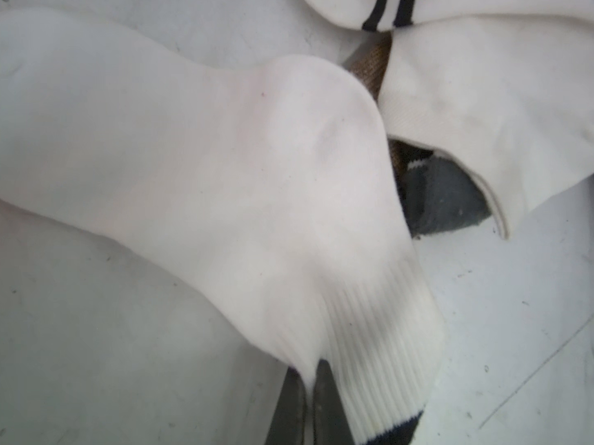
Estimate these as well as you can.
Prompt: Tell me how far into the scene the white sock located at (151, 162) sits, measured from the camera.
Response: 0.104 meters

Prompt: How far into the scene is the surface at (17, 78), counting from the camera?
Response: 0.102 meters

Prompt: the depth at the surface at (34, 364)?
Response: 0.091 meters

